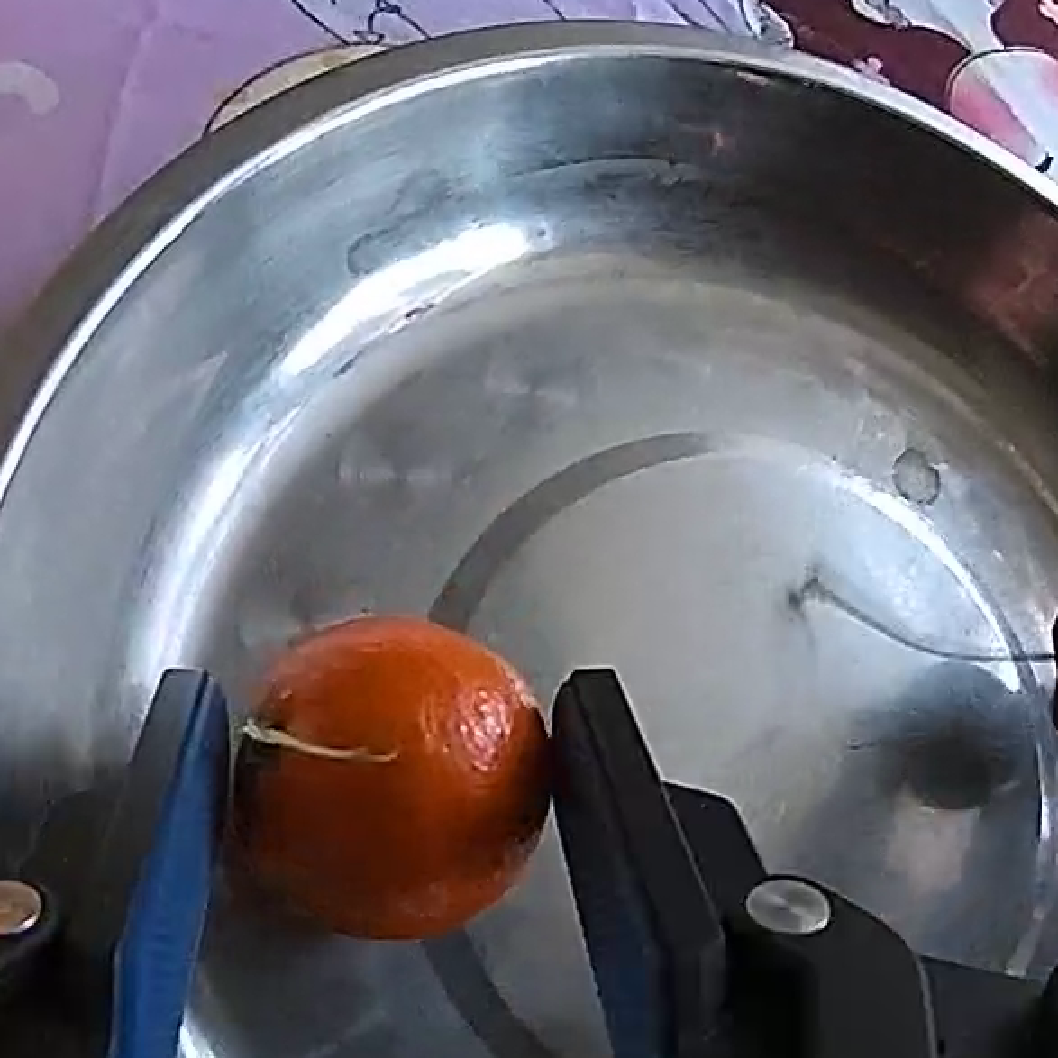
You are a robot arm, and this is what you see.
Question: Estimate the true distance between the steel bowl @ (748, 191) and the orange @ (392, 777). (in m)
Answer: That's roughly 0.131 m.

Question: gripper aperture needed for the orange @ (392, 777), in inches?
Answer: Around 1.3 in, I'd say.

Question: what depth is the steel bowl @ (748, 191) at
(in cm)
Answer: I'd estimate 18.8 cm.

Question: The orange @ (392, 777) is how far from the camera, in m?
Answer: Approximately 0.103 m.

